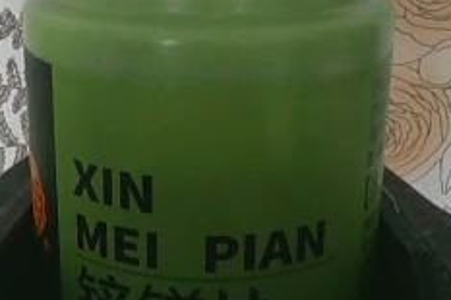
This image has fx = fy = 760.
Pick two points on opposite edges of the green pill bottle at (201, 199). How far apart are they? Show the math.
True size ~ 4.5 cm
Edge pixels: (35, 199), (380, 199)
Apparent size = 380 - 35 = 345 px
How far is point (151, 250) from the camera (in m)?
0.087
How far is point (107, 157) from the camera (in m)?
0.087
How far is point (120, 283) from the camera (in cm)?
9.0
